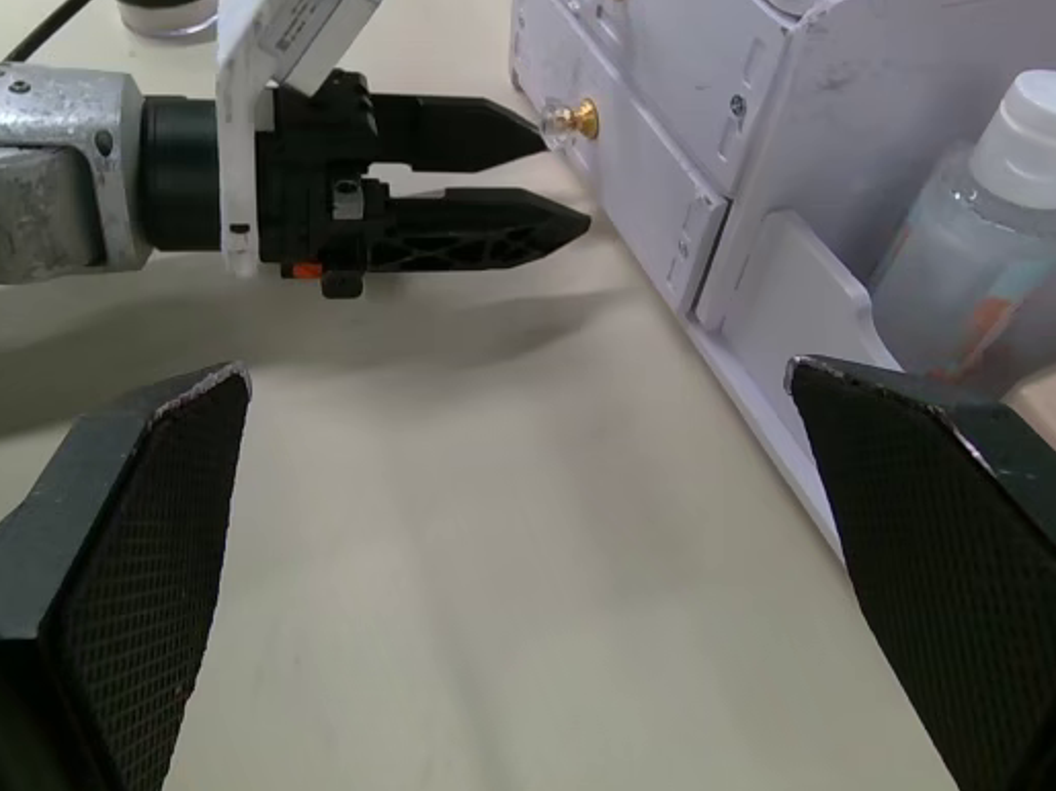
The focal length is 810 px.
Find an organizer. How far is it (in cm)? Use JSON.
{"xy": [788, 11], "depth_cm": 17.2}
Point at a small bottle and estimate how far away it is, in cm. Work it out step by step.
Pixel: (1003, 207)
Opposite edges: (933, 175), (1055, 266)
Span in the image = sqrt((1055 - 933)**2 + (266 - 175)**2) = 152 px
Actual span ~ 3.1 cm
Depth = focal length * actual span / span in the image = 810 * 3.1 / 152 = 16.5 cm
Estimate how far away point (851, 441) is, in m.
0.087
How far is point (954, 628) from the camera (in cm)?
7.1
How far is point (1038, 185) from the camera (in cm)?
16.0
